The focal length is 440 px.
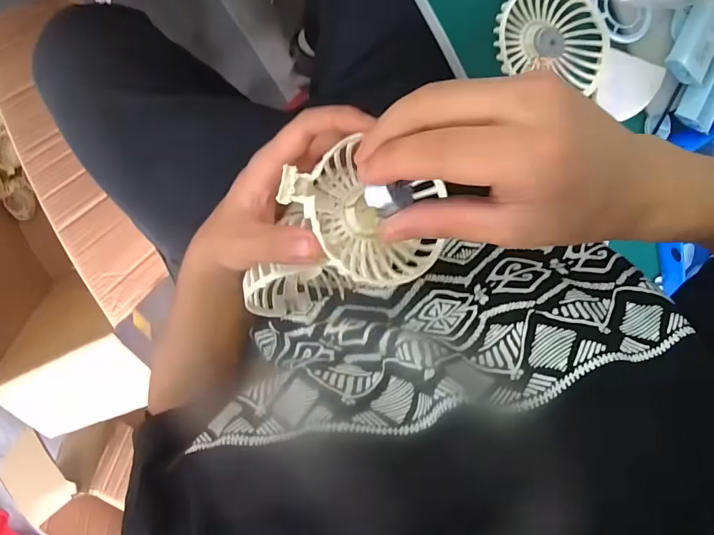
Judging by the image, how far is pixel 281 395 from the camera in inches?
11.13

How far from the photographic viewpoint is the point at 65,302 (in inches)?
37.38

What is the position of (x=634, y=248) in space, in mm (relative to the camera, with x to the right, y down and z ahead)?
(276, -20, 376)

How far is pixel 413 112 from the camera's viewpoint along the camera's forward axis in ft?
0.570

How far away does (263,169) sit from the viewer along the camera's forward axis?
0.261 m

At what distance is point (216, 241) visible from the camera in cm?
28.6

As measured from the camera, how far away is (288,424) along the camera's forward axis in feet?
0.865

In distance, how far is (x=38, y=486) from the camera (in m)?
0.774

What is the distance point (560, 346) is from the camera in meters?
0.233

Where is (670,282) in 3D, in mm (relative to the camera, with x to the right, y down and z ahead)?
(325, 14, 373)

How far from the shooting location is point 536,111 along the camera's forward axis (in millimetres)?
146

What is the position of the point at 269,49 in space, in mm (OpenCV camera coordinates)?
(-195, -471, 857)
